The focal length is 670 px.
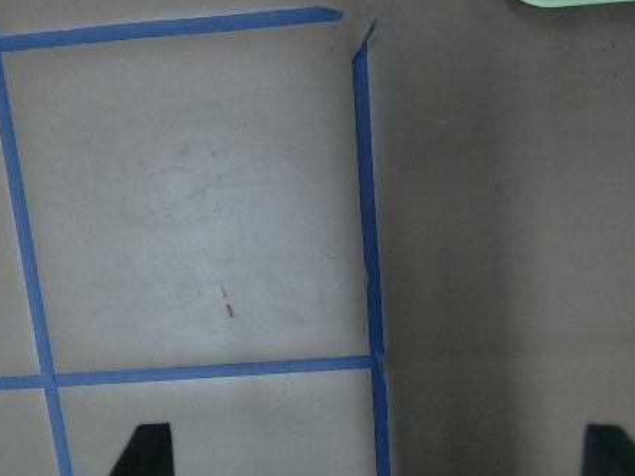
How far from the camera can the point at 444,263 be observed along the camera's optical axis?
0.47 m

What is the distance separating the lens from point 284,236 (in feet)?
1.53

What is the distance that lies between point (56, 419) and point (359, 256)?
0.26 metres

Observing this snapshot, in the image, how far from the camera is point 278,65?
1.436ft

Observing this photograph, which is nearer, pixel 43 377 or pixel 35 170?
pixel 35 170

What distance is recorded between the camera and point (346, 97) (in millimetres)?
441

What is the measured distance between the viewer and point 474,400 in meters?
0.49

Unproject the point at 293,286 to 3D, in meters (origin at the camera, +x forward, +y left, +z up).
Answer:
(0.474, 0.017, -0.034)

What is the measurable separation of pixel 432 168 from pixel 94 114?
0.23 metres

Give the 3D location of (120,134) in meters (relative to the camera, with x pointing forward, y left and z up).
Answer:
(0.452, 0.133, 0.070)

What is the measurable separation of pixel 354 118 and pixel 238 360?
0.630 ft

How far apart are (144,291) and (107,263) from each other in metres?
0.03

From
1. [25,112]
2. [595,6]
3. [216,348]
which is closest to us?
[595,6]

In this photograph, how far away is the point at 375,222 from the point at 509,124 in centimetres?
11.0

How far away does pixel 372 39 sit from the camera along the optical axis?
0.43 m

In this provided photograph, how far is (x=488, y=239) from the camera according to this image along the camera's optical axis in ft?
1.51

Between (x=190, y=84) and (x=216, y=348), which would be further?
(x=216, y=348)

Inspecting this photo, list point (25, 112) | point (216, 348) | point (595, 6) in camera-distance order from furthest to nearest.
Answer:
1. point (216, 348)
2. point (25, 112)
3. point (595, 6)

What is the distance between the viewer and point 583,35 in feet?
1.40

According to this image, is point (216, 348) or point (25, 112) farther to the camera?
point (216, 348)

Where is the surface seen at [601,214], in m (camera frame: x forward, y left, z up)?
(0.455, -0.192, 0.016)

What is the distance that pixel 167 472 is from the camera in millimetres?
139

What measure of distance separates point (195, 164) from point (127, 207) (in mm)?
57
